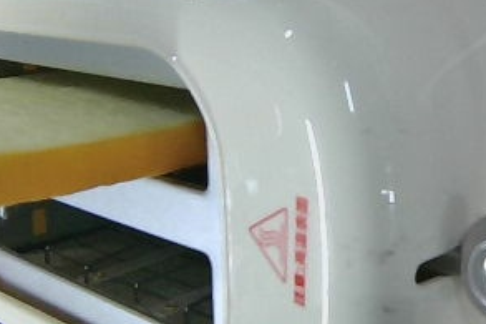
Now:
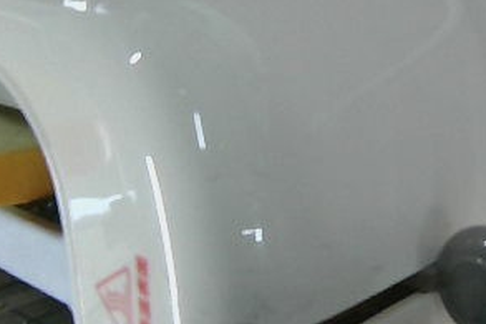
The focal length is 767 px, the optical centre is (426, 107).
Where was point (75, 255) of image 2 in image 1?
[227, 205]
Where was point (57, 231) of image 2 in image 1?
[202, 191]
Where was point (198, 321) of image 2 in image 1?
[347, 249]
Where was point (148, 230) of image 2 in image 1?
[306, 175]
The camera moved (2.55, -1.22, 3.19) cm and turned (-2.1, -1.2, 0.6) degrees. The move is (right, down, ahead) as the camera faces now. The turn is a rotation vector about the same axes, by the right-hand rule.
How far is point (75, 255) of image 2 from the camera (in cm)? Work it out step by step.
Same point in image 1: (227, 205)
Lens distortion: small
Corrected for the turn = (227, 205) rotated by (2.1, 1.2, -0.6) degrees = (246, 178)
Shift in x = 246 - 75 = 171 px
Pixels from centre = 246 - 426 = -180 px
Depth = (focal length * move right - pixels from centre * move ahead) / shift = (767 * 2.55 - (-180) * 3.19) / 171 = (1955.85 - (-574.2)) / 171 = 2530.05 / 171 = 14.8 cm
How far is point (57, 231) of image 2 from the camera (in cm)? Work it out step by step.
Same point in image 1: (202, 191)
Lens distortion: small
Corrected for the turn = (202, 191) rotated by (2.1, 1.2, -0.6) degrees = (221, 164)
Shift in x = 221 - 57 = 164 px
Pixels from centre = 221 - 426 = -205 px
Depth = (focal length * move right - pixels from centre * move ahead) / shift = (767 * 2.55 - (-205) * 3.19) / 164 = (1955.85 - (-653.95)) / 164 = 2609.8 / 164 = 15.9 cm
